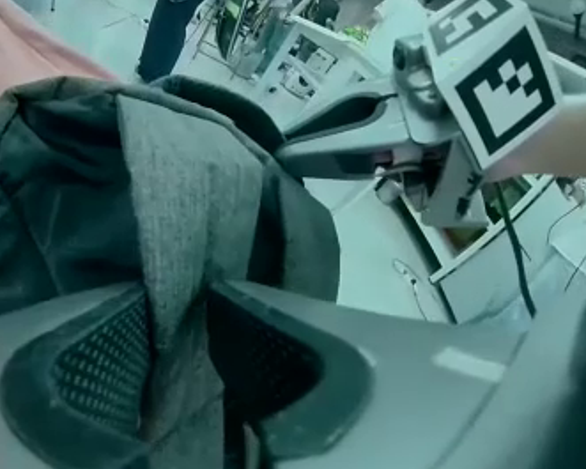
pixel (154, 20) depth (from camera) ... 91.0 cm
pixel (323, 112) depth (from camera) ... 22.1 cm
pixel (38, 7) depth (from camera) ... 98.5 cm
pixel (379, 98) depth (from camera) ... 19.3 cm
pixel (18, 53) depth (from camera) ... 10.0 cm
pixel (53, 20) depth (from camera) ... 108.0 cm
